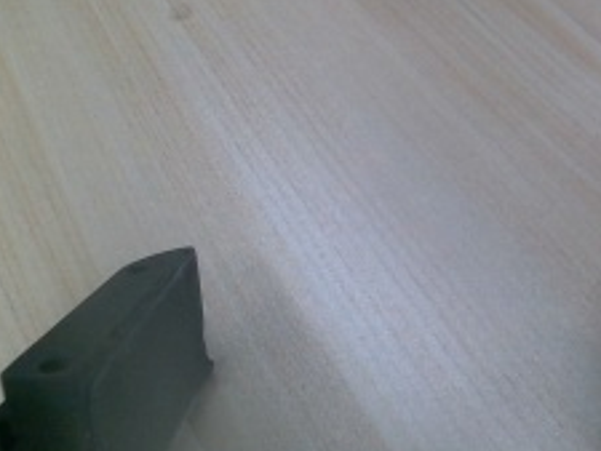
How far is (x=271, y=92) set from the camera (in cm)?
13.7

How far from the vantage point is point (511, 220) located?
111 mm

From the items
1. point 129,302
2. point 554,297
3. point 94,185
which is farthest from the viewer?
point 94,185

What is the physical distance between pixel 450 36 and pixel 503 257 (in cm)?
6.1

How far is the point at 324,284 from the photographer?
0.109 m

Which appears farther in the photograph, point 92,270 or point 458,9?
point 458,9

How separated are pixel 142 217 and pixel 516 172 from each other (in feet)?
0.253

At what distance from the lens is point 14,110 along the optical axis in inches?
5.63

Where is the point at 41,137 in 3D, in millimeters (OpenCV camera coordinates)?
(-56, -19, 138)

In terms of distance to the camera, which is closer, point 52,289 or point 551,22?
point 52,289

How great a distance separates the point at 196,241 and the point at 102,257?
18 millimetres

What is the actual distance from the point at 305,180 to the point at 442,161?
2.9 cm

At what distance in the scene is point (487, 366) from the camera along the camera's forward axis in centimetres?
9.7

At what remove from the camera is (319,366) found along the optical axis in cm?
10.1

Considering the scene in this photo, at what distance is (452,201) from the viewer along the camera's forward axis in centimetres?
11.5

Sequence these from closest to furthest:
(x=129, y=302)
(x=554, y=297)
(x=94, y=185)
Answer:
(x=129, y=302) < (x=554, y=297) < (x=94, y=185)

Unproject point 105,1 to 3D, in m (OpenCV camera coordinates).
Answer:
(-0.050, -0.058, 0.160)

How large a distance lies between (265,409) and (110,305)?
0.125 feet

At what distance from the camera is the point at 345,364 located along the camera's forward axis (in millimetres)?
101

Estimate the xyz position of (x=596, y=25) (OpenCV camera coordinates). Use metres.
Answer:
(0.073, -0.049, 0.135)

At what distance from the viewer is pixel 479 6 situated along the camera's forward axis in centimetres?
14.3

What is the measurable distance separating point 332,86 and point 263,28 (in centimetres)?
2.7

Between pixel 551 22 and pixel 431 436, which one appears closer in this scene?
pixel 431 436
